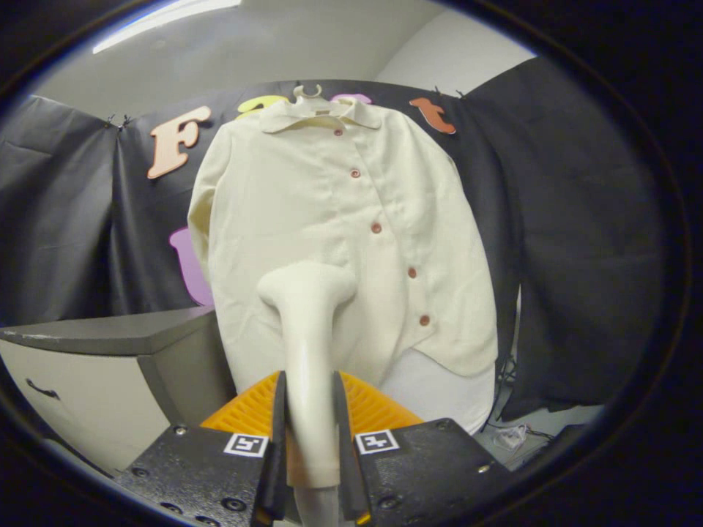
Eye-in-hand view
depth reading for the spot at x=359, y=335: 0.288 meters
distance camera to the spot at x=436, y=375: 0.301 meters
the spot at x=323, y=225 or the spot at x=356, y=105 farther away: the spot at x=356, y=105
